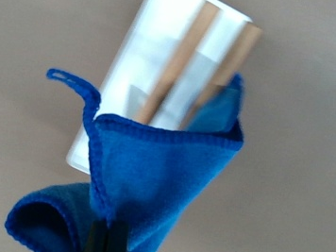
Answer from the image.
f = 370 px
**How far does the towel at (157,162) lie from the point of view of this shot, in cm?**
16.7 cm

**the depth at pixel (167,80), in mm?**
273 mm

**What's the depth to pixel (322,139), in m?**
0.441 m

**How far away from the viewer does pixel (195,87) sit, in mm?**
403 mm

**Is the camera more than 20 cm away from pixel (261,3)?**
yep

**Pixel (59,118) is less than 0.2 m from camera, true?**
nope

